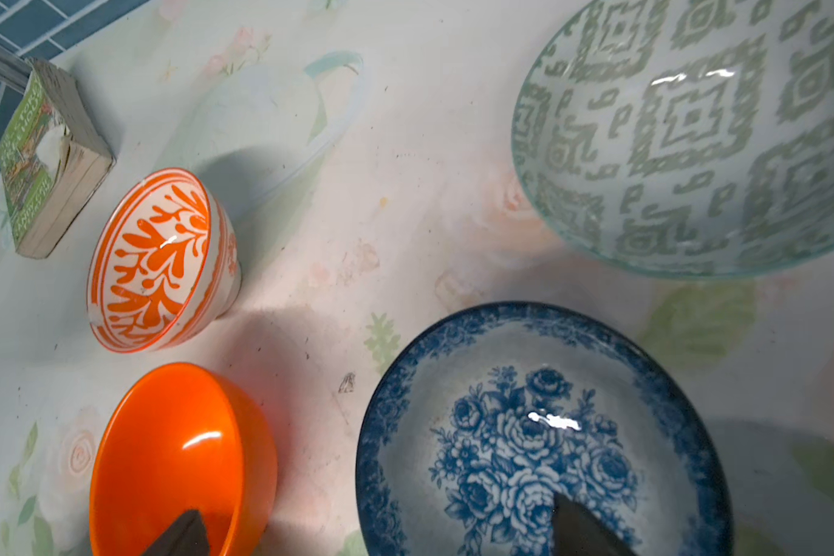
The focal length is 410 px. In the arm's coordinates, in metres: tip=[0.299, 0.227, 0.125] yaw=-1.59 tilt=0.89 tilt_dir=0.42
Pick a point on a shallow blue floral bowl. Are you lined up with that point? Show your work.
Shallow blue floral bowl: at (520, 405)
Going straight down, the gripper lands at: (482, 481)
Offset right in the picture ≈ 0.019 m
Offset up in the picture ≈ 0.029 m
Picture right, in the arm's axes = (cos(yaw), sin(yaw)) = (cos(-1.59), sin(-1.59)) = (-0.019, -1.000)
Picture up, in the arm's axes = (-sin(yaw), cos(yaw)) = (1.000, -0.019)
Move = offset right × picture right + offset up × picture up = 0.019 × (-0.019, -1.000) + 0.029 × (1.000, -0.019) = (0.029, -0.020) m
Target = tip + move = (0.299, 0.227) + (0.029, -0.020) = (0.328, 0.207) m
Distance to move = √(0.029² + (-0.020)²) = 0.035 m
Lined up (within 0.02 m)? 0.035 ≥ 0.02, so no
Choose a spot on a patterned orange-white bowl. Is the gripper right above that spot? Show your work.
Patterned orange-white bowl: at (164, 266)
Going straight down, the gripper lands at: (482, 481)
Offset right in the picture ≈ -0.208 m
Offset up in the picture ≈ 0.121 m
Picture right, in the arm's axes = (cos(yaw), sin(yaw)) = (cos(-1.59), sin(-1.59)) = (-0.019, -1.000)
Picture up, in the arm's axes = (-sin(yaw), cos(yaw)) = (1.000, -0.019)
Move = offset right × picture right + offset up × picture up = -0.208 × (-0.019, -1.000) + 0.121 × (1.000, -0.019) = (0.125, 0.206) m
Target = tip + move = (0.299, 0.227) + (0.125, 0.206) = (0.424, 0.433) m
Distance to move = √(0.125² + 0.206²) = 0.241 m
Lined up (within 0.02 m)? 0.241 ≥ 0.02, so no
